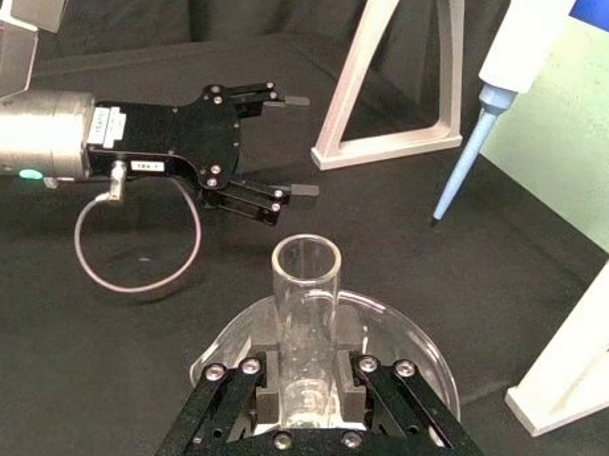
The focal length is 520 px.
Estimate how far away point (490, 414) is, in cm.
31.5
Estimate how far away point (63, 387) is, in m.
0.314
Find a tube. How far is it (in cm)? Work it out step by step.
Position in the image: (305, 259)
Opposite edges: (277, 331), (335, 331)
Apparent size = 335 - 277 = 58 px
True size ~ 1.5 cm
Depth = focal length * true size / apparent size = 520 * 1.5 / 58 = 13.4 cm
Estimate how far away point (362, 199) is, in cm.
47.9
